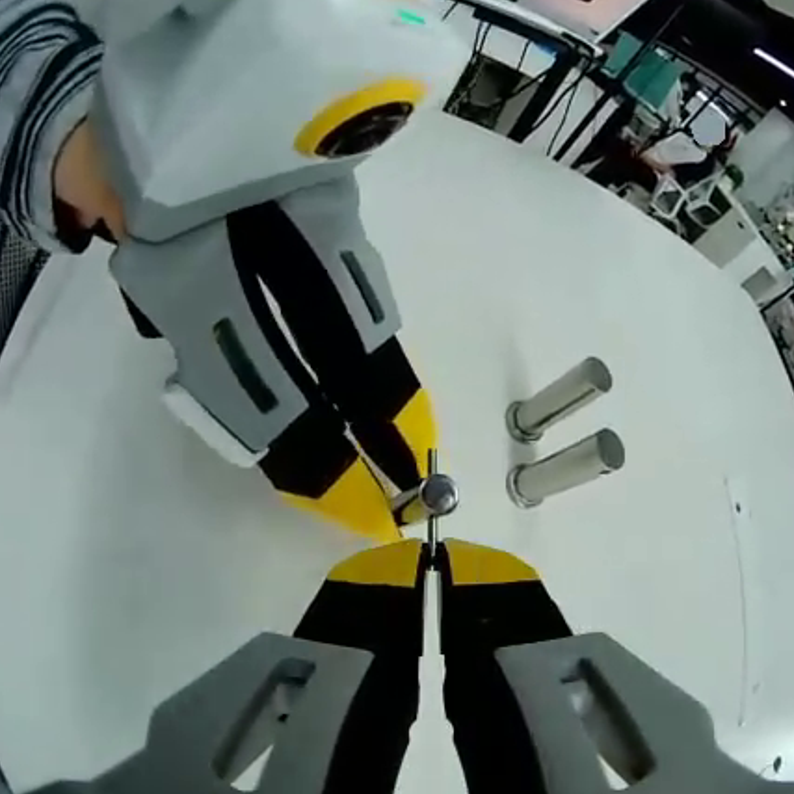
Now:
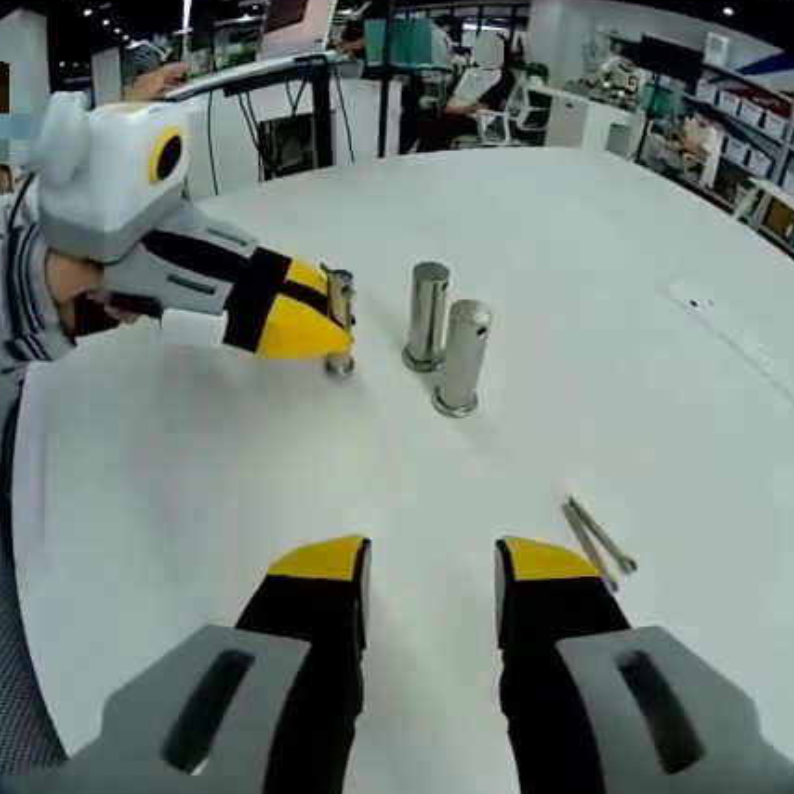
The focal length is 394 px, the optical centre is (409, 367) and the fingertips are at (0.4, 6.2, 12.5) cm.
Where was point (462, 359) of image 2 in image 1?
[565, 474]
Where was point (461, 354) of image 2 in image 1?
[569, 471]
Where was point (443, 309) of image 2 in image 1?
[581, 411]
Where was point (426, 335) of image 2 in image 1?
[546, 414]
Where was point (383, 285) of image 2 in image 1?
[525, 318]
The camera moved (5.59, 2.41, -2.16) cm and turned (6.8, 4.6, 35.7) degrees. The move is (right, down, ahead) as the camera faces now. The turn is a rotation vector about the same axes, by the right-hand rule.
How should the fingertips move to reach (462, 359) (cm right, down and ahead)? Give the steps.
Same point in image 1: (565, 474)
Lens distortion: too large to triangulate
Depth: about 19.1 cm
Right of the camera = (x - centre x) * depth / focal length = (462 - 409) * 19.1 / 394 = 2.6 cm
Down from the camera = (y - centre y) * depth / focal length = (359 - 367) * 19.1 / 394 = -0.4 cm
Offset = (right, down, depth) - fingertips = (2.6, -0.4, 19.1) - (0.4, 6.2, 12.5) = (2.2, -6.6, 6.6) cm
Between the fingers? no
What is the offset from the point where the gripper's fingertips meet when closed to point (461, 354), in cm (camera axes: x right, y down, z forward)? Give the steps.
Same point in image 1: (569, 471)
Lens distortion: too large to triangulate
Depth: about 18.9 cm
Right of the camera = (x - centre x) * depth / focal length = (461 - 409) * 18.9 / 394 = 2.5 cm
Down from the camera = (y - centre y) * depth / focal length = (354 - 367) * 18.9 / 394 = -0.6 cm
Offset = (right, down, depth) - fingertips = (2.5, -0.6, 18.9) - (0.4, 6.2, 12.5) = (2.1, -6.8, 6.4) cm
Between the fingers? no
